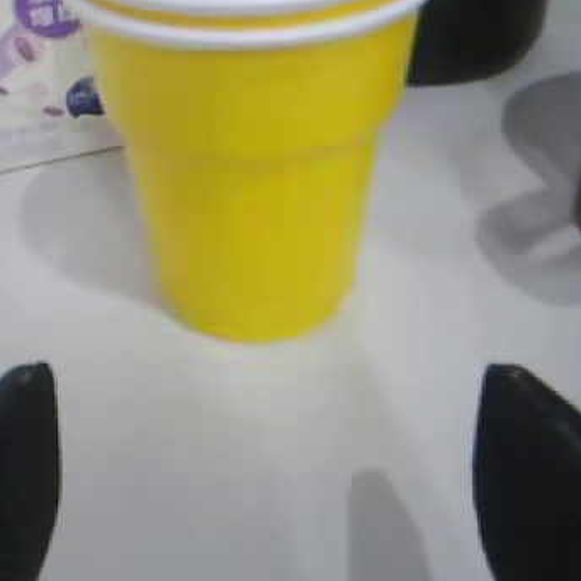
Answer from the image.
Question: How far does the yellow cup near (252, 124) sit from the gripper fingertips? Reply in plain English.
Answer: The gap between the jaw tips and the yellow cup near (252, 124) is about 0.051 m.

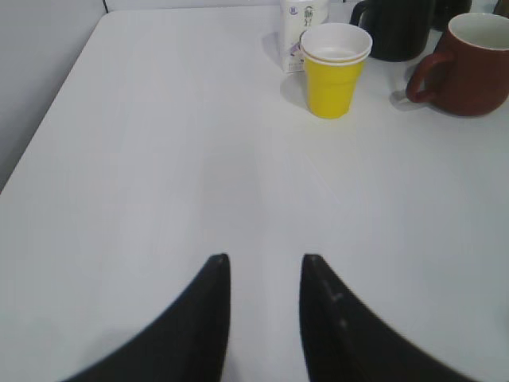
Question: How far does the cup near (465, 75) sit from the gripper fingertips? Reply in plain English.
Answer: The gap between the jaw tips and the cup near (465, 75) is about 0.381 m.

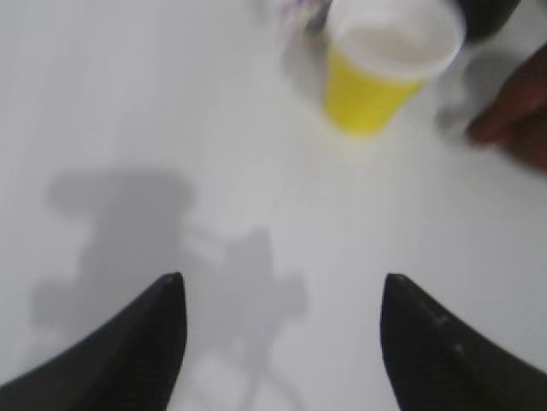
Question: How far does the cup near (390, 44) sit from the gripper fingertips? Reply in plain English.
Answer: The gap between the jaw tips and the cup near (390, 44) is about 0.188 m.

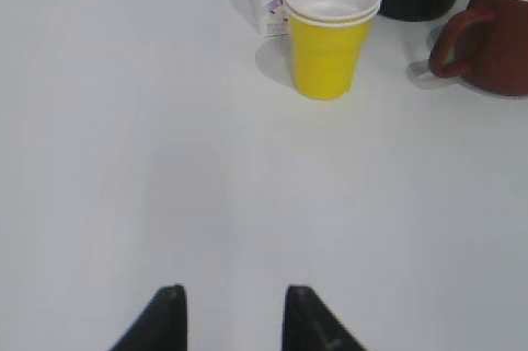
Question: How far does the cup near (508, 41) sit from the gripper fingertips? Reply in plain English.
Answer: The gap between the jaw tips and the cup near (508, 41) is about 0.381 m.

